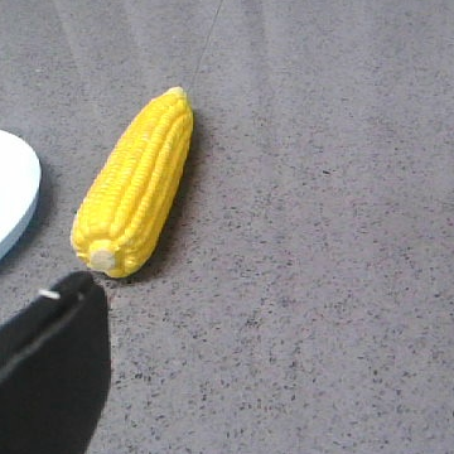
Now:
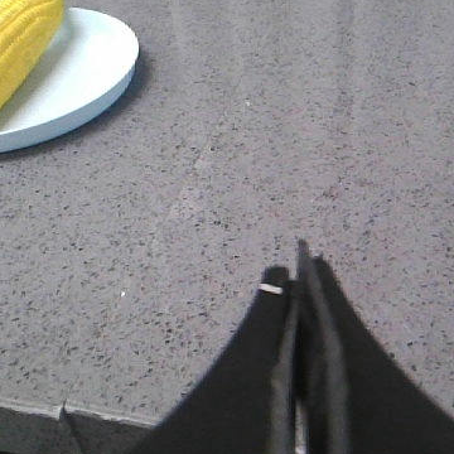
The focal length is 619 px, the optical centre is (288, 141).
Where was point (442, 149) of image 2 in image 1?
[360, 249]
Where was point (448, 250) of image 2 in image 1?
[375, 374]
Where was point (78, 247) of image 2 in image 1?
out of view
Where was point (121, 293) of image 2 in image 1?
out of view
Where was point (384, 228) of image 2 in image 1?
[310, 357]
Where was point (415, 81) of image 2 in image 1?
[329, 168]
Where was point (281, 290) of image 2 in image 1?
on the gripper
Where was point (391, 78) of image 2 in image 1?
[305, 168]
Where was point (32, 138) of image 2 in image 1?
out of view
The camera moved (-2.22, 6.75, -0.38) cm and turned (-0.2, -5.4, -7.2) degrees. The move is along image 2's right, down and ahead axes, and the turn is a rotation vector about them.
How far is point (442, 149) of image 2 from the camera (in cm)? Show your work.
Match in image 1: (360, 249)
Lens distortion: small
Corrected for the turn = (360, 249) rotated by (0.2, 5.4, 7.2) degrees = (405, 260)
Disparity in y = 260 - 149 = 111 px
Pixels from centre = 260 - 141 = 119 px
Depth = (focal length * move down - pixels from centre * move ahead) / disparity = (619 * 6.75 - 119 * (-0.38)) / 111 = (4178.25 - (-45.22)) / 111 = 4223.47 / 111 = 38.0 cm
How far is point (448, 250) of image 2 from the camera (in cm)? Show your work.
Match in image 1: (375, 374)
Lens distortion: small
Corrected for the turn = (375, 374) rotated by (0.2, 5.4, 7.2) degrees = (405, 388)
Disparity in y = 388 - 250 = 138 px
Pixels from centre = 388 - 141 = 247 px
Depth = (focal length * move down - pixels from centre * move ahead) / disparity = (619 * 6.75 - 247 * (-0.38)) / 138 = (4178.25 - (-93.86)) / 138 = 4272.11 / 138 = 31.0 cm
